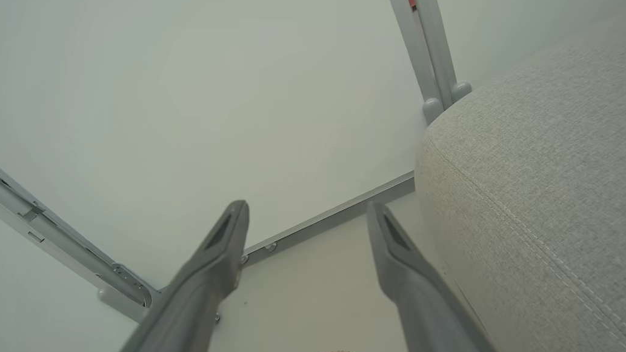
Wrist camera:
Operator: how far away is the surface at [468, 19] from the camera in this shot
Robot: 62.0 centimeters or so.
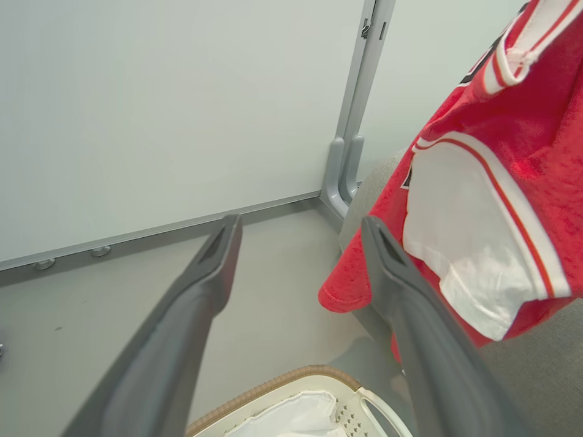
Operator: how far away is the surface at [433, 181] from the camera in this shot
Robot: 23.0 centimeters or so.
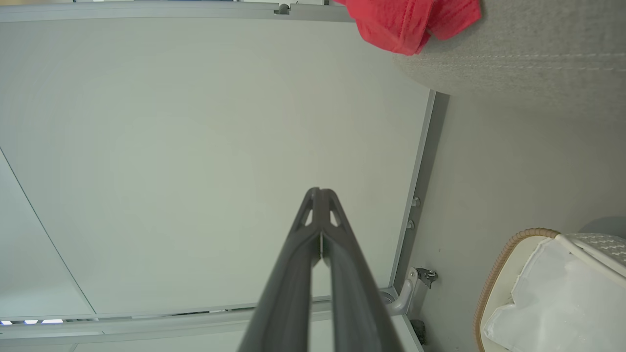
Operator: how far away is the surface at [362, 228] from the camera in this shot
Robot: 83.5 centimeters or so.
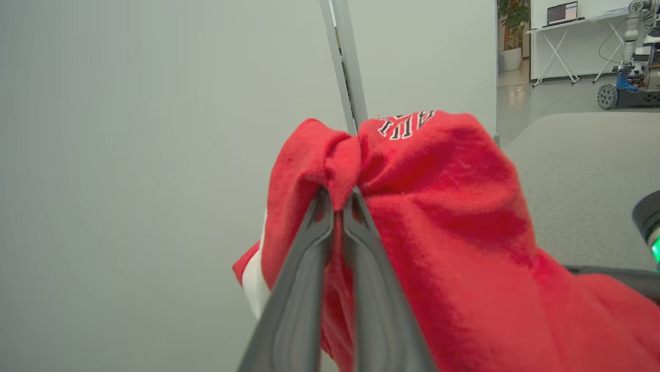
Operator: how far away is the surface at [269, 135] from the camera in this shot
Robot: 57.2 centimeters or so.
